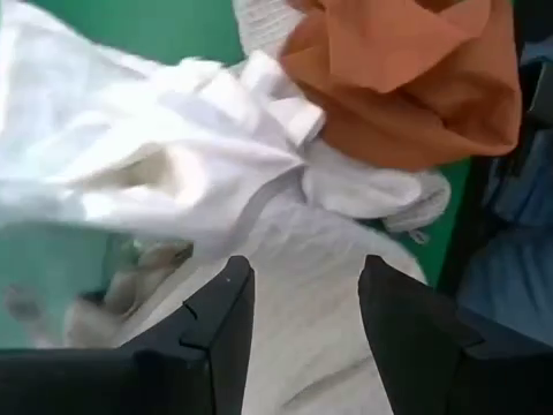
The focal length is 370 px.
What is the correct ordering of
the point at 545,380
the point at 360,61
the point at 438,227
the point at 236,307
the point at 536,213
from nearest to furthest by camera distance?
the point at 545,380
the point at 236,307
the point at 360,61
the point at 438,227
the point at 536,213

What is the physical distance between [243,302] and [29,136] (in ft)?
0.800

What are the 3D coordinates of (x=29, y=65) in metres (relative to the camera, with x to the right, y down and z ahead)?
(-0.171, -0.098, 0.253)

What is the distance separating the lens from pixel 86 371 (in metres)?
0.034

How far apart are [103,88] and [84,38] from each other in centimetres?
3.9

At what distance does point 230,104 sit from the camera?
20.4cm

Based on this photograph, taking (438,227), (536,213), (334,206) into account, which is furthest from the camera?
(536,213)

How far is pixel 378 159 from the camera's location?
23.6 cm

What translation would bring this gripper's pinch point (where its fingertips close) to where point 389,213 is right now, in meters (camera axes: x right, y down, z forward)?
(0.064, -0.016, 0.129)

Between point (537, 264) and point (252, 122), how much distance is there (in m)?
0.532

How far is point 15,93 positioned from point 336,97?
0.712 feet

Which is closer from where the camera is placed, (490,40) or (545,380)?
(545,380)

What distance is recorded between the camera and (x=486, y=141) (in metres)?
0.240

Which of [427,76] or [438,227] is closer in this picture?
[427,76]

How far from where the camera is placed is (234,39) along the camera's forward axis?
0.276 metres

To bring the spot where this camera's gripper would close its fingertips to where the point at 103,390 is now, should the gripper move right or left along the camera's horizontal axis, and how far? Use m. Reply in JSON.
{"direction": "left", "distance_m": 0.025}

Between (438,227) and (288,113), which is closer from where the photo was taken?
(288,113)

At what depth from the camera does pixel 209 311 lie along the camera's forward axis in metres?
0.070

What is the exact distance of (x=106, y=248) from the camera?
255 mm

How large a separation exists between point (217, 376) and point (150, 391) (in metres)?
0.027

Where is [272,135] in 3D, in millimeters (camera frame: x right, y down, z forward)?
(-2, -40, 208)

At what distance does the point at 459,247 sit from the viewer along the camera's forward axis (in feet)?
1.017

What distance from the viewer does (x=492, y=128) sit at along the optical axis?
24.1cm

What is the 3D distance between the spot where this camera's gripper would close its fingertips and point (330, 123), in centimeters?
14.3

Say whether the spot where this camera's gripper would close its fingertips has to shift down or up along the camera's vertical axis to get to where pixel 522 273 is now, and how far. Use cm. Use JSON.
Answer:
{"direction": "down", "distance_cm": 7.6}

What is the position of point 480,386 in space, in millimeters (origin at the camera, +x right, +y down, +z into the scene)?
(30, 26, 54)

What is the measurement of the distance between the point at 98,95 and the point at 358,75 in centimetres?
18.1
